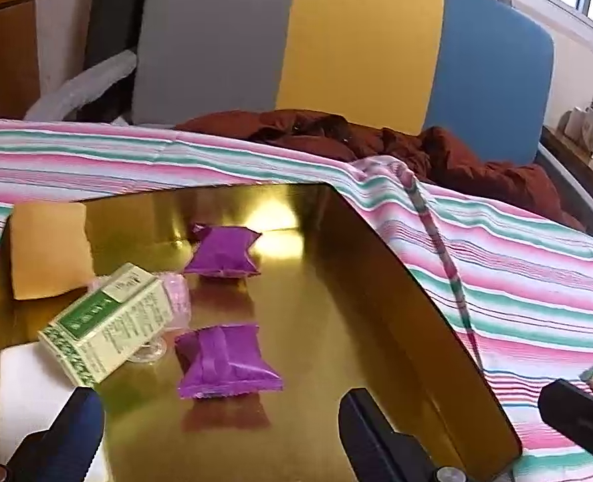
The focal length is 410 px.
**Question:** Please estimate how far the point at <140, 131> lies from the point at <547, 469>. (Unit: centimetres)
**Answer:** 58.0 centimetres

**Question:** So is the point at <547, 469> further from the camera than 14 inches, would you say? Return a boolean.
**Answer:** false

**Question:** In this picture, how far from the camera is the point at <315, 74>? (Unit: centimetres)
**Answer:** 96.1 centimetres

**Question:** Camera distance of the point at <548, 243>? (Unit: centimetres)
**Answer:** 52.5 centimetres

